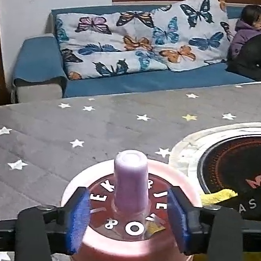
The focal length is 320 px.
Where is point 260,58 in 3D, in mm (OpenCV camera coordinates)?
(781, -429, 1766)

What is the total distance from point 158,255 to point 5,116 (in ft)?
1.835

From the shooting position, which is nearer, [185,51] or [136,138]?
[136,138]

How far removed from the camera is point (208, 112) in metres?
0.617

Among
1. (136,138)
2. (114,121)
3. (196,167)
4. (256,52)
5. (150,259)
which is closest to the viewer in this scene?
(150,259)

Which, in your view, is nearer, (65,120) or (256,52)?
(65,120)

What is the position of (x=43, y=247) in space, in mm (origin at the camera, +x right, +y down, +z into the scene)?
(-24, 32, 81)

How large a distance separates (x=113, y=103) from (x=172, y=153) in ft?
0.726

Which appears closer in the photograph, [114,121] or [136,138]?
[136,138]

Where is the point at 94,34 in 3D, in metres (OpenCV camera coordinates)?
(-0.223, -0.584, 1.879)

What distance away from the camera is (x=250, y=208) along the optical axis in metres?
0.194

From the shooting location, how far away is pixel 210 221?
10.3 cm

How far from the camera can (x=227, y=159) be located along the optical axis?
478mm

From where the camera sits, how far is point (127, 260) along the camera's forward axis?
0.395ft

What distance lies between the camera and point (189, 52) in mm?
2012

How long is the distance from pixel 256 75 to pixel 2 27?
1675mm

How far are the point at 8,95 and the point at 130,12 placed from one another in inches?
40.26

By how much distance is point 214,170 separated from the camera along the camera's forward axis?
451mm

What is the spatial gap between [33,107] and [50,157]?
207 mm

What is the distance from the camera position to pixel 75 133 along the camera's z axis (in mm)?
548

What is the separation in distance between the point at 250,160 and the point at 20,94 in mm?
1107

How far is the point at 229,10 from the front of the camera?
2.153 meters

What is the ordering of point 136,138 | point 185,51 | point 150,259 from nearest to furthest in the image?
point 150,259 < point 136,138 < point 185,51
